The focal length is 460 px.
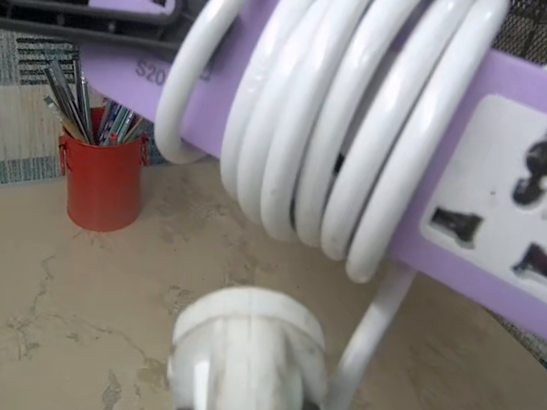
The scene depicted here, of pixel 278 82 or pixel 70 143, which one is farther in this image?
pixel 70 143

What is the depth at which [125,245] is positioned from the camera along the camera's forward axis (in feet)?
1.852

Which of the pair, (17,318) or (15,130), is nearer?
(17,318)

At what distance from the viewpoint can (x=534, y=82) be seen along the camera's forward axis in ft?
0.335

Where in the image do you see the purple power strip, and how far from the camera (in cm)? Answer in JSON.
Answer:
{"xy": [512, 85], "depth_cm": 10.3}

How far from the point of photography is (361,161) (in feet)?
0.337

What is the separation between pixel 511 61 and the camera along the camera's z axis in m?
0.103

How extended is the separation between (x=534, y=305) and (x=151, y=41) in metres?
0.117

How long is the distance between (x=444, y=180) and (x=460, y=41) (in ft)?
0.096

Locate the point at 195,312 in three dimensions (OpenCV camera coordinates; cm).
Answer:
(-1.8, 2.2, 10.4)

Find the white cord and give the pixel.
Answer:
(339, 91)

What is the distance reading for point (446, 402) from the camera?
491mm

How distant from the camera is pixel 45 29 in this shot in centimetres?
13.3

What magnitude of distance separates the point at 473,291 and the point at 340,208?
0.127ft

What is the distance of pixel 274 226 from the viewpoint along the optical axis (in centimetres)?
12.4

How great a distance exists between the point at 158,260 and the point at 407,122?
48.9 centimetres

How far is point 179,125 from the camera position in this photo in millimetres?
126

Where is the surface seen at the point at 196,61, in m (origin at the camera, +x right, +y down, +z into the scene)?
(-0.020, -0.034, 0.115)
